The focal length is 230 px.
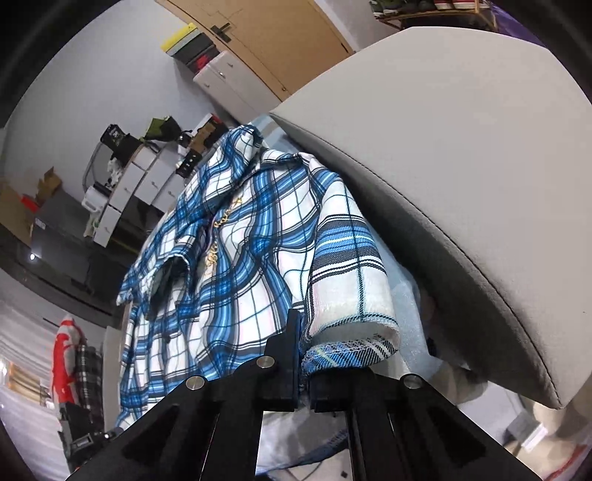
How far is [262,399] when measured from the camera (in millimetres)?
65

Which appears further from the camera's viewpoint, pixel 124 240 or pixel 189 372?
pixel 124 240

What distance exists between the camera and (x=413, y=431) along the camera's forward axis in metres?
0.047

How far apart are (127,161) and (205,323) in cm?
171.7

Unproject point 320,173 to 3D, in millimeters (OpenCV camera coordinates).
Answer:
(13, -71, 188)

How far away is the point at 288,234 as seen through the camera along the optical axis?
206 millimetres

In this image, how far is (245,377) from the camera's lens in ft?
0.235

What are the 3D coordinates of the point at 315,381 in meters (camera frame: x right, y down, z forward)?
(0.004, 0.044, 0.072)

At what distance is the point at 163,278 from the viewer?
314 mm

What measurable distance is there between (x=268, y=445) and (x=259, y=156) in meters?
0.358

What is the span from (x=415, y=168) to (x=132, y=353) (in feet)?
1.782

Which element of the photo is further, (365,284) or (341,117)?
(341,117)

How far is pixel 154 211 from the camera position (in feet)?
5.288

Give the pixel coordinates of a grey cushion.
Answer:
[463,148]

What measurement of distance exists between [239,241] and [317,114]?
0.508 ft

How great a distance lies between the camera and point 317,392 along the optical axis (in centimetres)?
6.8

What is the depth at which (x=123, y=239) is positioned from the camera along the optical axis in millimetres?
1593

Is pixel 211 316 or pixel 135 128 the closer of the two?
pixel 211 316
